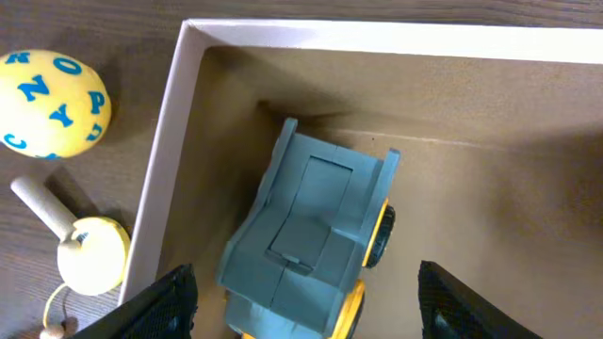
**Question:** What's the distance from my viewpoint to the spot at (578, 325)?
A. 14.8 cm
B. 4.0 cm
C. 6.1 cm
D. 9.5 cm
**Answer:** A. 14.8 cm

**Question:** Tell me how far it is between the spot at (483, 136) and the spot at (24, 125).
A. 11.5 cm
B. 24.8 cm
**Answer:** B. 24.8 cm

**Question:** need distance the spot at (578, 325) to the spot at (497, 264)
A. 4.3 cm
B. 6.1 cm
**Answer:** A. 4.3 cm

**Question:** Along the optical axis, what's the offset from the spot at (317, 146) to the spot at (483, 136)?
A. 5.9 cm
B. 3.3 cm
C. 10.6 cm
**Answer:** B. 3.3 cm

**Question:** Give me the depth of the spot at (497, 264).
A. 34.5 cm
B. 15.9 cm
**Answer:** B. 15.9 cm

**Question:** How far does the spot at (24, 125) lie from the point of view of this shot?
A. 16.9 cm
B. 4.6 cm
C. 2.4 cm
D. 8.8 cm
**Answer:** A. 16.9 cm

